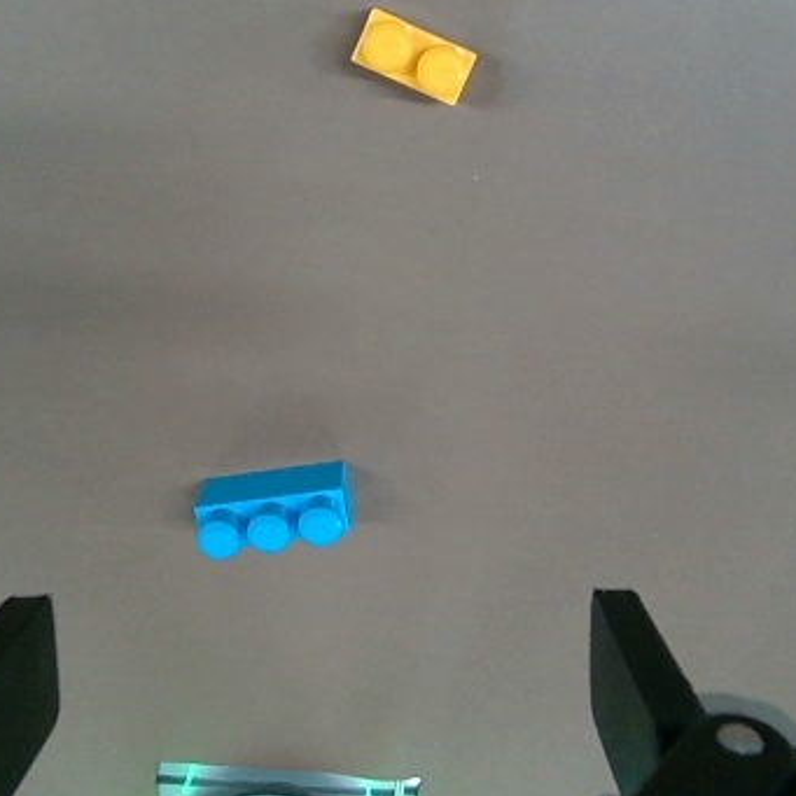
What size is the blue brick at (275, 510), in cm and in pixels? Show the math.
Actual span ≈ 9.3 cm
Endpoints: (197, 521), (348, 501)
Apparent span = √((348 − 197)² + (521 − 501)²) = 152 px
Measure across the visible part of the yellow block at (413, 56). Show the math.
Actual span ≈ 5.9 cm
Endpoints: (362, 34), (465, 80)
Apparent span = √((465 − 362)² + (80 − 34)²) = 113 px
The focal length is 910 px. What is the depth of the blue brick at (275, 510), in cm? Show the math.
Depth = focal length × actual span ÷ apparent span = 910 × 9.3 ÷ 152 = 55.7 cm
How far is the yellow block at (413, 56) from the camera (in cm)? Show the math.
Depth = focal length × actual span ÷ apparent span = 910 × 5.9 ÷ 113 = 47.5 cm
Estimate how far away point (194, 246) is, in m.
0.556
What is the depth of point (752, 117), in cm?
53.8
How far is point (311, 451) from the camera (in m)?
0.596
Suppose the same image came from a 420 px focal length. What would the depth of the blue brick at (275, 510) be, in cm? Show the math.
Depth = focal length × actual span ÷ apparent span = 420 × 9.3 ÷ 152 = 25.7 cm
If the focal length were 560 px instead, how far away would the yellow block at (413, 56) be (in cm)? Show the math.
Depth = focal length × actual span ÷ apparent span = 560 × 5.9 ÷ 113 = 29.2 cm
